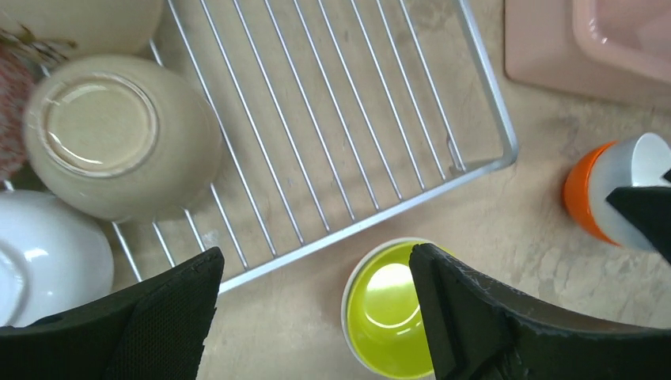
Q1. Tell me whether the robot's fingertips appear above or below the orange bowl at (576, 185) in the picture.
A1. In the picture, the robot's fingertips are below the orange bowl at (576, 185).

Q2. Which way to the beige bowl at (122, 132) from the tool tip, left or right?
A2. Hmm, left.

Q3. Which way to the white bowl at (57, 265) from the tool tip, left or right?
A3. Hmm, left.

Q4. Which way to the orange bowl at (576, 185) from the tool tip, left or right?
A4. Hmm, right.

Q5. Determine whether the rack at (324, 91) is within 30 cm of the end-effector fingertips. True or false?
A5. True.

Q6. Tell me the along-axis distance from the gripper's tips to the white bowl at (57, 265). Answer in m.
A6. Approx. 0.014 m.

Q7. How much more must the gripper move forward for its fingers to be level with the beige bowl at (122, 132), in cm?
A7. 6.9 cm in the pointing direction.

